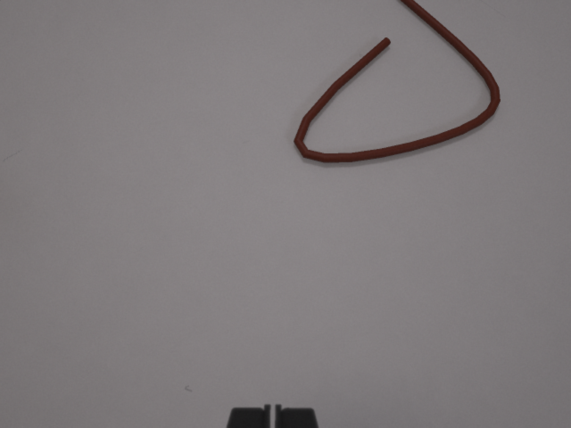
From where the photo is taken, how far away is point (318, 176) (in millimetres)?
220

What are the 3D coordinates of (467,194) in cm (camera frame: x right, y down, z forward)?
(8.6, -0.9, 21.9)

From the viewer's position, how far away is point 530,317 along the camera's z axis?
0.196 metres

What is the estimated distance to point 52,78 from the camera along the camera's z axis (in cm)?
23.9

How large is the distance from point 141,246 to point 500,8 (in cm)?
23.9

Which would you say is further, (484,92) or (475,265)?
(484,92)

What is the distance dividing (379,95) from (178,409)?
17.4cm

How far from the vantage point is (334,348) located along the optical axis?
7.41 inches

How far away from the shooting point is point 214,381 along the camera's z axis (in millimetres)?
182

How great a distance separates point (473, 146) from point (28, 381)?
0.221 m

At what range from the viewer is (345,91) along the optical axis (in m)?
0.241

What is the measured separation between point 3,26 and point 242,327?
210 mm

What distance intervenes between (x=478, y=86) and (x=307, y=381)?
6.85 inches

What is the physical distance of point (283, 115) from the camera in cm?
23.4

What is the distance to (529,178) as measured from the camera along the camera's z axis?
0.223 metres

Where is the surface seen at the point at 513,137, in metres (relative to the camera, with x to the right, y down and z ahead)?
(0.114, -0.038, 0.233)

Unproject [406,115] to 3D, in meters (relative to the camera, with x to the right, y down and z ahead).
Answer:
(0.061, -0.050, 0.236)

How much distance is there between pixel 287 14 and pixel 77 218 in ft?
0.518

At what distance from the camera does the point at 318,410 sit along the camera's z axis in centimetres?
17.9

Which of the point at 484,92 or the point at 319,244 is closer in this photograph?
the point at 319,244
